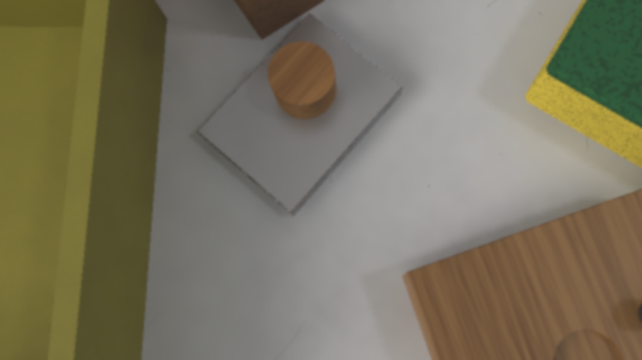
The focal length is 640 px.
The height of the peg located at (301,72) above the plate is 0.02 metres.
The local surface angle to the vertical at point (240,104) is 90 deg.
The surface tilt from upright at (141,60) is 0 deg.
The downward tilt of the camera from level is 78 deg.
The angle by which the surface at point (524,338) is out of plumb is 90 deg.
